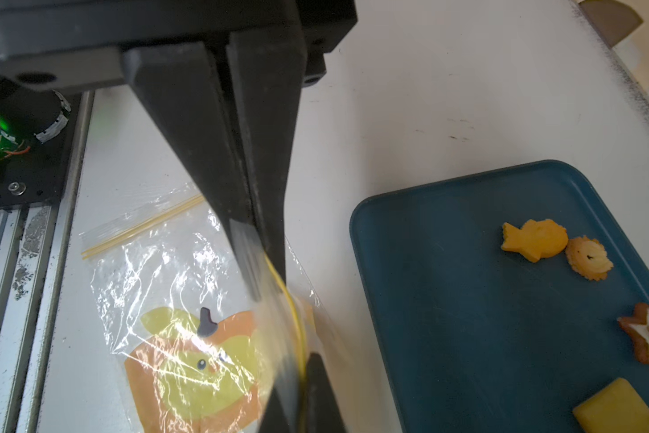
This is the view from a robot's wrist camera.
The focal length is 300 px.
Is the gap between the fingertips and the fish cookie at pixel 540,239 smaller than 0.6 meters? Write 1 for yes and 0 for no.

1

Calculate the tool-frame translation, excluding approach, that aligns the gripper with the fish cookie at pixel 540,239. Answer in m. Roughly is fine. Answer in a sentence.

Go 0.23 meters right and 0.07 meters down.

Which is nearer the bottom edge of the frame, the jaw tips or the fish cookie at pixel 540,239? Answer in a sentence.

The jaw tips are closer to the bottom edge than the fish cookie at pixel 540,239.

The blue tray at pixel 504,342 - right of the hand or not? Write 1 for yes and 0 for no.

1

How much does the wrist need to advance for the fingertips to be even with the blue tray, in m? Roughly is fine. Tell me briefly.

Approximately 0.12 meters.

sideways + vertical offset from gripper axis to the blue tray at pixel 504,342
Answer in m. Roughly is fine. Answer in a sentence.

Move 0.18 meters right and 0.13 meters down.

